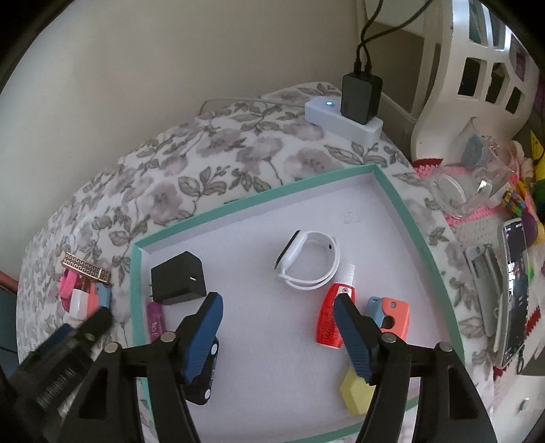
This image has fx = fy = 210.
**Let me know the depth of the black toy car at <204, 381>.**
Approx. 137 mm.

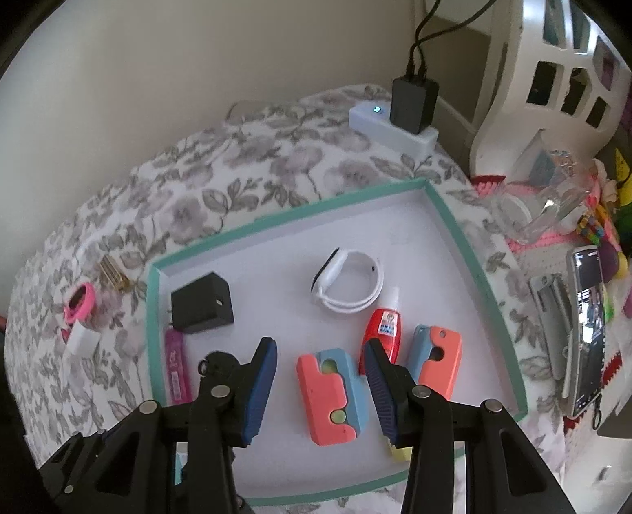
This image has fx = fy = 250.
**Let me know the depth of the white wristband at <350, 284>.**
Approx. 210 mm.

